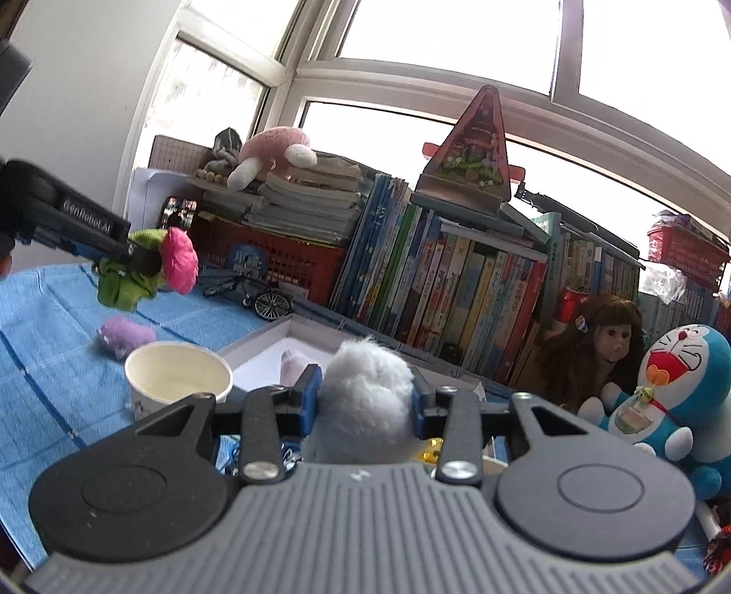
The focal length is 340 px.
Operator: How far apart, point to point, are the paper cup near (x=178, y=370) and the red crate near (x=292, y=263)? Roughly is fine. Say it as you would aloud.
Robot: forty-three centimetres
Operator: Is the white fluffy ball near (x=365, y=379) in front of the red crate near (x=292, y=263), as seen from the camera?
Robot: yep
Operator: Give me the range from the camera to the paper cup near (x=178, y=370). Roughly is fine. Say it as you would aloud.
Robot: twenty-two centimetres
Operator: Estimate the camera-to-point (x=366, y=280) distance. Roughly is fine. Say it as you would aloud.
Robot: sixty-two centimetres
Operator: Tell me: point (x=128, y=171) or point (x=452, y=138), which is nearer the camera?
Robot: point (x=128, y=171)
